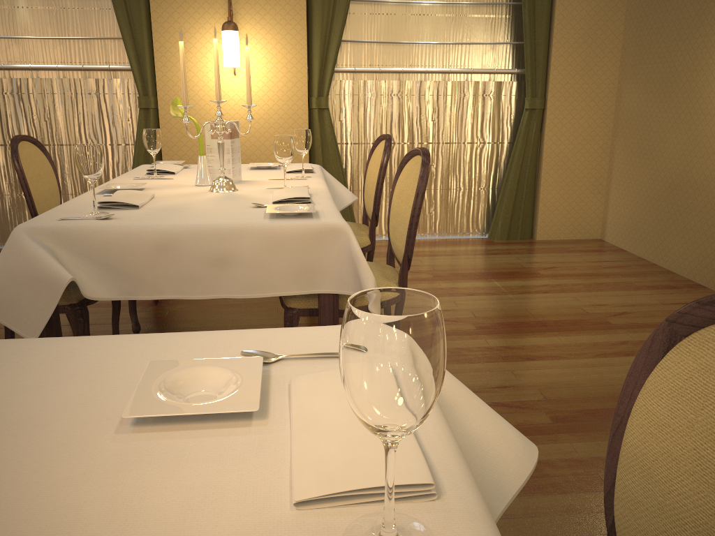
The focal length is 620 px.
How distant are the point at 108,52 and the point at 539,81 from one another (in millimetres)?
3242

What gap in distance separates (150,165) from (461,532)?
3.27 meters

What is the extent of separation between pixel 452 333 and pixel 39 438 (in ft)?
8.23

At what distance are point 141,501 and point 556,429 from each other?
187 cm

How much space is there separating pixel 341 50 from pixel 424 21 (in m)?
0.68

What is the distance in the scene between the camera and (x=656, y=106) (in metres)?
4.32

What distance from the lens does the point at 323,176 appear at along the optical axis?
3170 mm

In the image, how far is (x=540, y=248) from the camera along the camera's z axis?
190 inches

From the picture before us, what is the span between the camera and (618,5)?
4659 mm

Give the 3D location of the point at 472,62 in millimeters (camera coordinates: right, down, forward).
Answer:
(905, -1620, 4878)

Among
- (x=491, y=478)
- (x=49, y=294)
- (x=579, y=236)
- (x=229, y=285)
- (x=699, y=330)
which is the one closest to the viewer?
(x=699, y=330)

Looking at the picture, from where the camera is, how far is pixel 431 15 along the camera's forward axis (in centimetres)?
475

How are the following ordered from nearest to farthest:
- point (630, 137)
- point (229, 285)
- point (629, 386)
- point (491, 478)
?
1. point (629, 386)
2. point (491, 478)
3. point (229, 285)
4. point (630, 137)

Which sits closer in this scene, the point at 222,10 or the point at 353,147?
the point at 222,10

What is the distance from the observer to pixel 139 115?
4.52 m

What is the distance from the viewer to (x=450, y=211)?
5121mm

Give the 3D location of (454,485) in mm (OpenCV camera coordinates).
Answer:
(101, 225, 640)

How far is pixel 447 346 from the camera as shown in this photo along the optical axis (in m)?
2.92

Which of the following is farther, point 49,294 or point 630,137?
point 630,137

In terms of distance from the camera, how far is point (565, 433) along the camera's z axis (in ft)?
7.14

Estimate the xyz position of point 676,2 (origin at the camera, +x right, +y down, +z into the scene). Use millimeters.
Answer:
(2098, -1745, 4067)

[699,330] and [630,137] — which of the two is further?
[630,137]

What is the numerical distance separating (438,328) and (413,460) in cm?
23
